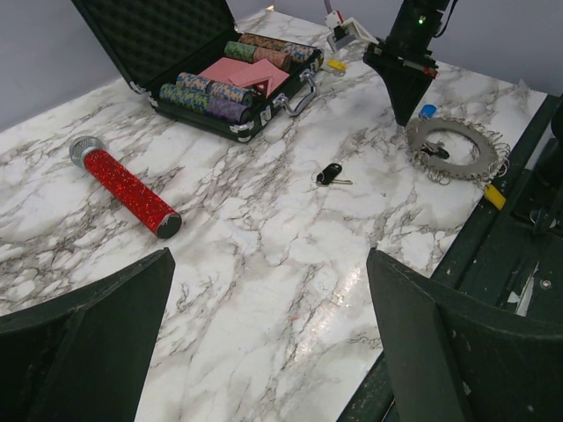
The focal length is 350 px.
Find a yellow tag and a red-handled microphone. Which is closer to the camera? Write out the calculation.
Yellow tag: at (337, 65), depth ≈ 71.1 cm
Red-handled microphone: at (89, 154), depth ≈ 49.5 cm
Compare the depths: 49.5 < 71.1
Answer: red-handled microphone
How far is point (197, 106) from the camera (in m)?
0.569
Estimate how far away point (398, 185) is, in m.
0.492
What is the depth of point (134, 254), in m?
0.430
